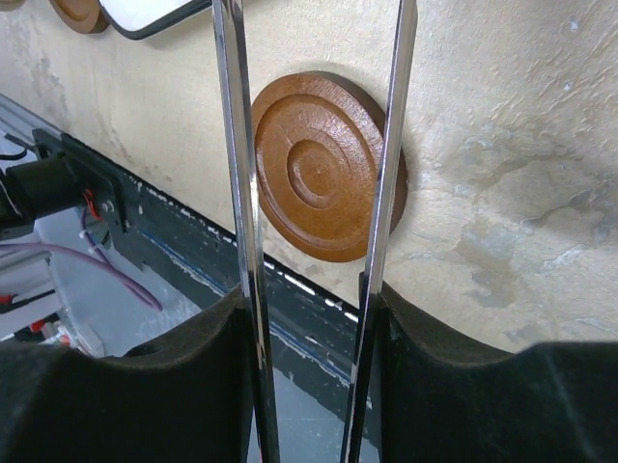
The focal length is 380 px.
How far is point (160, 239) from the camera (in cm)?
39.5
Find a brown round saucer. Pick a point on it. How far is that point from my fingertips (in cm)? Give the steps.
Where the fingertips would meet: at (312, 276), depth ≈ 15.0 cm
Brown round saucer: at (319, 125), depth ≈ 19.9 cm
Ahead = object depth - fingertip depth = 19.9 - 15.0 = 4.9 cm
Right of the fingertips ≈ 0.3 cm
Down from the fingertips ≈ -7.4 cm
Total distance = sqrt(ahead^2 + right^2 + down^2) = sqrt(4.9^2 + 0.3^2 + (-7.4)^2) = 8.9 cm
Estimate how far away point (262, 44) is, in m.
0.21
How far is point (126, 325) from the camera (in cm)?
60.5
